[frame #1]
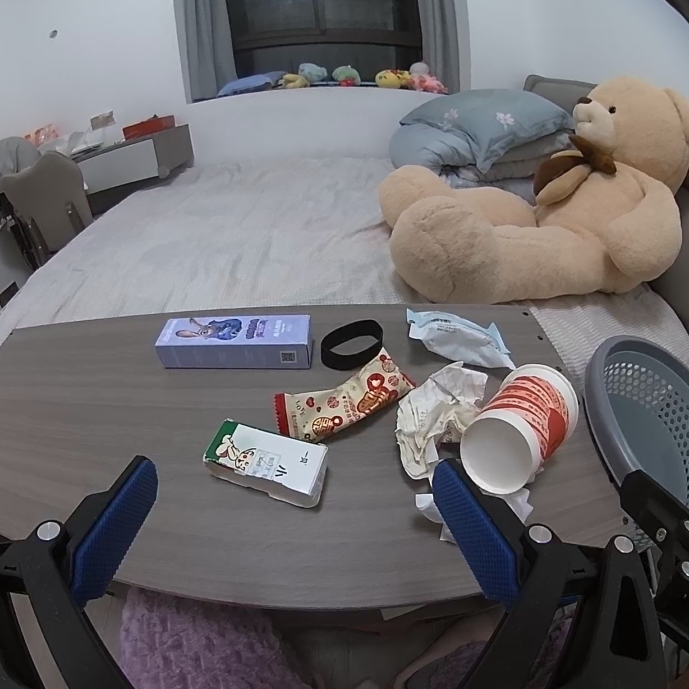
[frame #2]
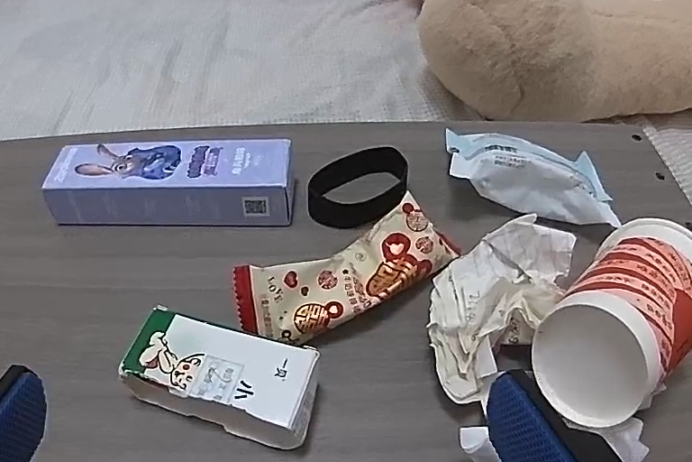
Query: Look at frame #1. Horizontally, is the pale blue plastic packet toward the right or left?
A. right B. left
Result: A
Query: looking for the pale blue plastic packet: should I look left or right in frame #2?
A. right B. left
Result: A
